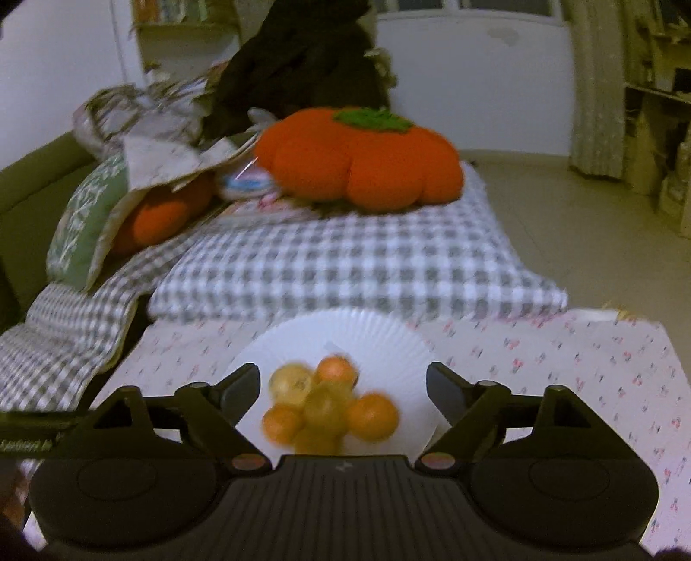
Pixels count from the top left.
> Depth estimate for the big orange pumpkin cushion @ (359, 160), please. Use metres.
Approx. 0.427 meters
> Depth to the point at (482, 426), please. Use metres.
Approx. 0.068 meters
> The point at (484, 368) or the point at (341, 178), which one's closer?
The point at (484, 368)
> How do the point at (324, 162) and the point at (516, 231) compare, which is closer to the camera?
The point at (324, 162)
